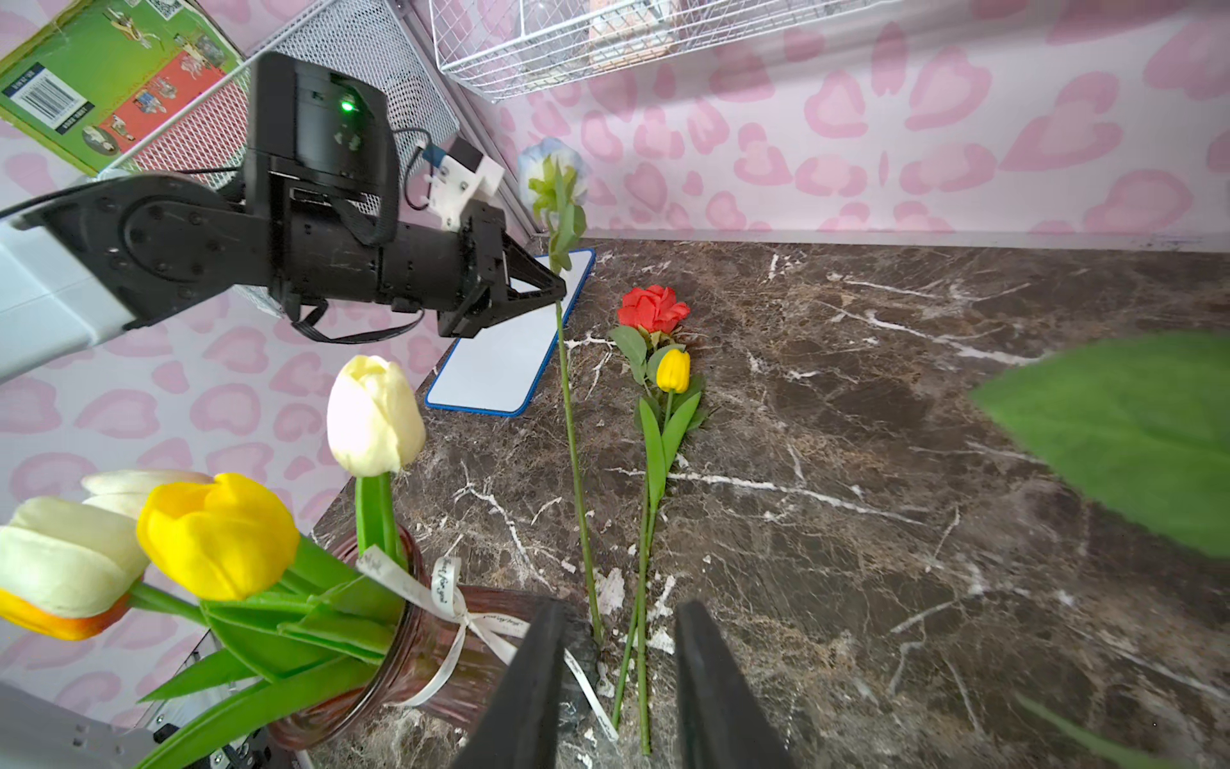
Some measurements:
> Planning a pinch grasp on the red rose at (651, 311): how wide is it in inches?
That'd be about 2.2 inches.
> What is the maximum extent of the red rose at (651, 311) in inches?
Roughly 3.2 inches.
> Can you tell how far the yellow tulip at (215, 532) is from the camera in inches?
Estimated at 5.1 inches.
